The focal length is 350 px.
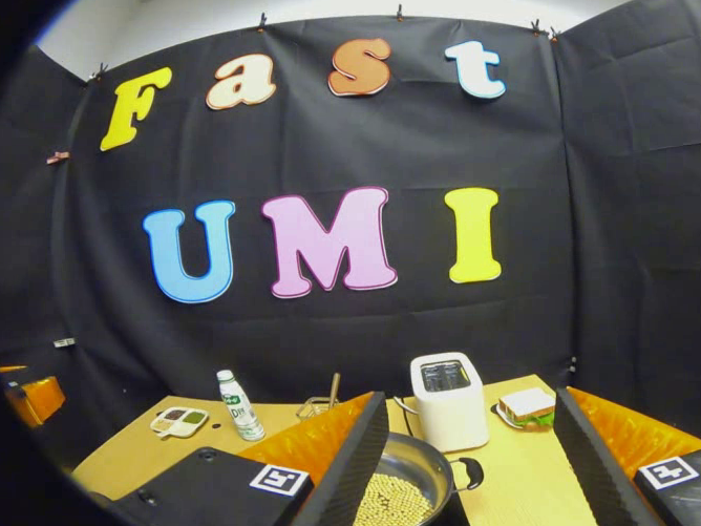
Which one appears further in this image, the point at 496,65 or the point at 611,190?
the point at 496,65

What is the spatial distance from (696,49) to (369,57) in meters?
1.092

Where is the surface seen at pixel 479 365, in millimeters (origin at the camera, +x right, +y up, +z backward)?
(389, -382, -976)

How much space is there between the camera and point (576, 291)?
3.156 ft

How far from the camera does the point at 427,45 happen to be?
988 millimetres

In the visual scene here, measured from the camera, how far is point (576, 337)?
0.957 m

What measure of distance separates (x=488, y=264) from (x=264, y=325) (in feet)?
2.376

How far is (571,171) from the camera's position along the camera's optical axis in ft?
3.158

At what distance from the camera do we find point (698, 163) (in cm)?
48.0

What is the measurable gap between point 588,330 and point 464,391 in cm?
71.1

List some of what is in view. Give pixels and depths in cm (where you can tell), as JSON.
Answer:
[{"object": "dark loop handle", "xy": [472, 472]}, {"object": "plate", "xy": [503, 417], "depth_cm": 59.1}, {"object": "white toaster", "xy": [448, 401], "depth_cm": 51.7}]

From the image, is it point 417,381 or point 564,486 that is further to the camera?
point 417,381

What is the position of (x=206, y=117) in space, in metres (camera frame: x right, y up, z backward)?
(-0.548, 0.532, -0.992)

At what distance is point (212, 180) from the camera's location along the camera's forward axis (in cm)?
99.2

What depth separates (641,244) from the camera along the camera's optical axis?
2.307 feet

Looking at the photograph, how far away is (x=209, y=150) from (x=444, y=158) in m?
0.779

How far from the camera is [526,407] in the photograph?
55.2 centimetres
